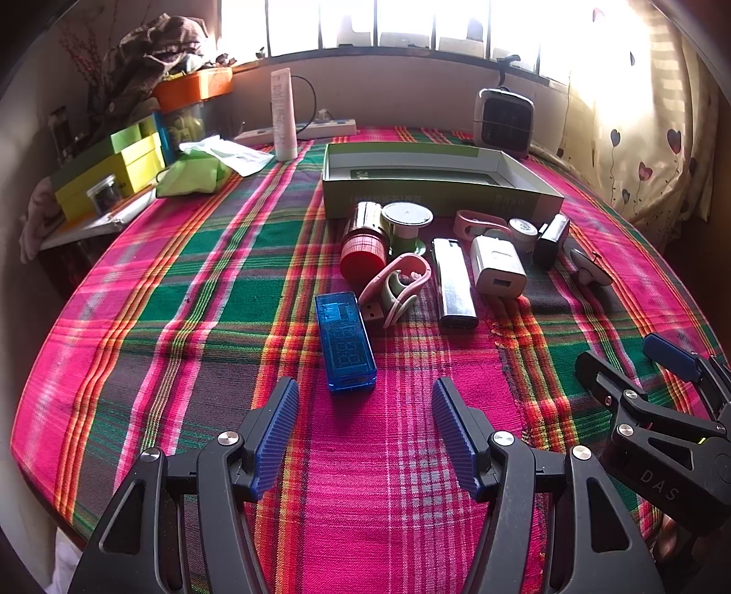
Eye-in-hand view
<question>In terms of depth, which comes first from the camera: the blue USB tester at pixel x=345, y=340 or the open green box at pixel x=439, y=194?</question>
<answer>The blue USB tester is nearer the lens.</answer>
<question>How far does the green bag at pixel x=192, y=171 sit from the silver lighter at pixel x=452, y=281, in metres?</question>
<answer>My estimate is 0.327 metres.</answer>
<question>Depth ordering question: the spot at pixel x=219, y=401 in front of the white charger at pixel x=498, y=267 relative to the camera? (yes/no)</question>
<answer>yes</answer>
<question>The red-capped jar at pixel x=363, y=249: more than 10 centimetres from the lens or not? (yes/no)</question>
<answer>yes</answer>
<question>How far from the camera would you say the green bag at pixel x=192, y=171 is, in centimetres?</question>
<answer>That's 27.1 centimetres.</answer>
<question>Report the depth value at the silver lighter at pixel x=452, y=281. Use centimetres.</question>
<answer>Maybe 16.4 centimetres.</answer>
